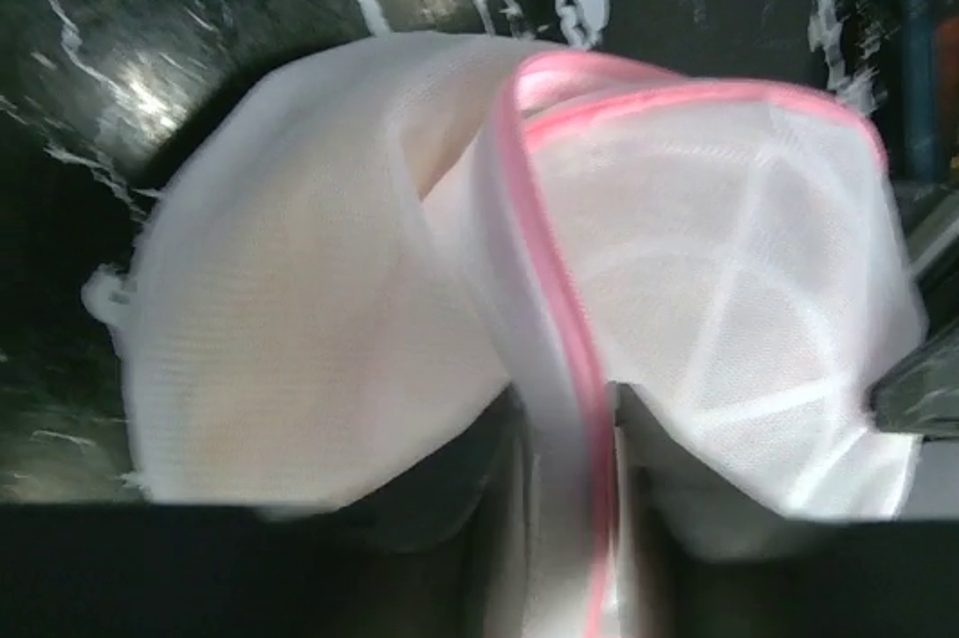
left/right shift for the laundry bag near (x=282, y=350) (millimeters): left: 67
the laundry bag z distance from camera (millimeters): 161
